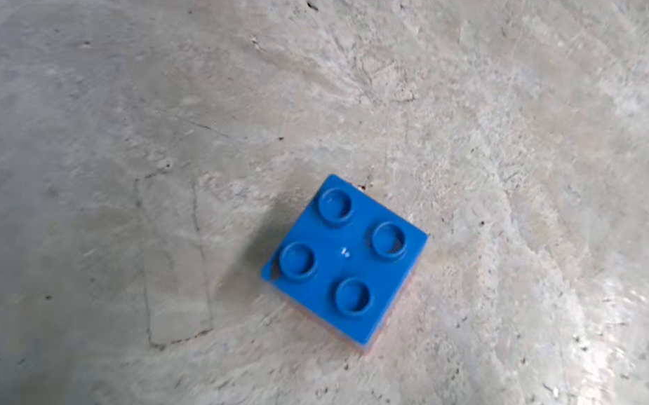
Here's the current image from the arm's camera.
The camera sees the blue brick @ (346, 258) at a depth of 12.5 centimetres.
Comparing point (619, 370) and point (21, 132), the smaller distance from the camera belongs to point (619, 370).
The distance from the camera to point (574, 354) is 14.2 centimetres.
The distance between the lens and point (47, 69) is 19.8 centimetres.
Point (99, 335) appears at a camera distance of 16.4 centimetres.
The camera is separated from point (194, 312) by 16.2 centimetres.
